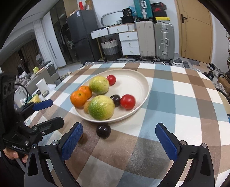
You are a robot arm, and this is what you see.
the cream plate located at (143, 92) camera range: 8.0 inches
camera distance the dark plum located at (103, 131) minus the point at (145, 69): -6.6 inches
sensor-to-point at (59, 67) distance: 107.5 inches
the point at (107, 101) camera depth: 6.1 inches
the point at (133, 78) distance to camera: 10.1 inches
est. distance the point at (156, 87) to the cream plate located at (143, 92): 1.9 inches
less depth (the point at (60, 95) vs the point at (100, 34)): the point at (60, 95)
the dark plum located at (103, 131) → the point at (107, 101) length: 2.0 inches
